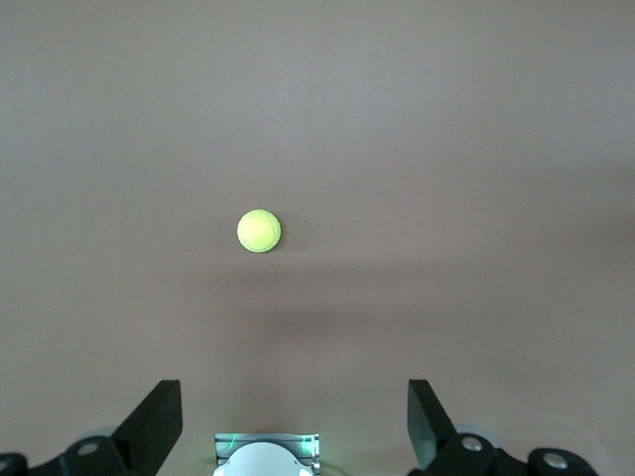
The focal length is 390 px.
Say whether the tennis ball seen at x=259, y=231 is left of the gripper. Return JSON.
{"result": true}

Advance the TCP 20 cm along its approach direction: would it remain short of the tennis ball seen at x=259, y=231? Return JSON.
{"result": true}

